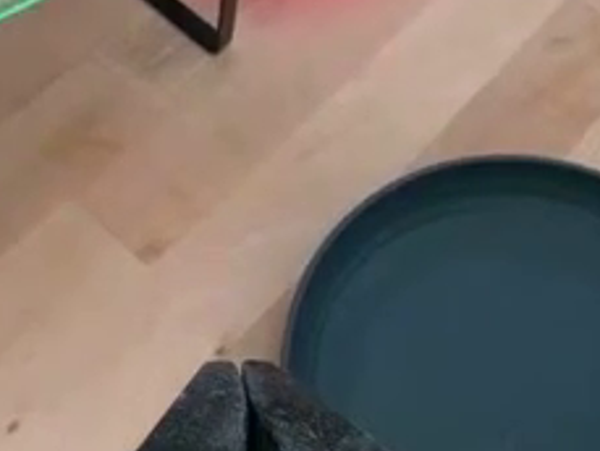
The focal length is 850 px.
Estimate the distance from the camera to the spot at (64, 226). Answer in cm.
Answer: 34.4 cm
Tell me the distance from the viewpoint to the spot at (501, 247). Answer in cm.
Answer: 36.2 cm
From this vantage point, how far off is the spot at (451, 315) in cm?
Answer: 34.8 cm
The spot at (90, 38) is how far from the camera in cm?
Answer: 38.6 cm
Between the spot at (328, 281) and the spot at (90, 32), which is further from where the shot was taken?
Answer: the spot at (90, 32)
